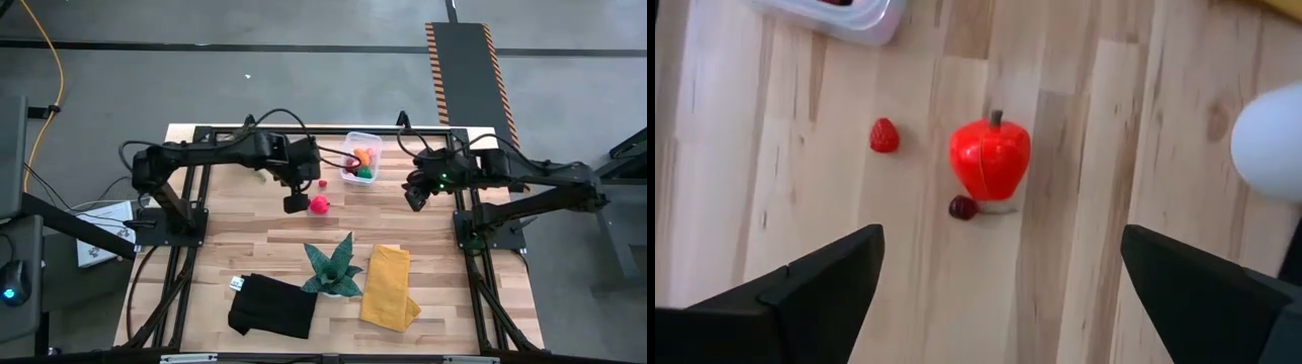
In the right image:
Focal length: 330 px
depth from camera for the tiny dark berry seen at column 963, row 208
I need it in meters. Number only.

0.255

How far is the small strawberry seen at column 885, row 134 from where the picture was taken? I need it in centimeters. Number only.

25.1

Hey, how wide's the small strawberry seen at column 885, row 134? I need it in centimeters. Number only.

2.2

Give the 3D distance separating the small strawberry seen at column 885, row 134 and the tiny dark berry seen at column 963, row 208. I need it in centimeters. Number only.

8.3

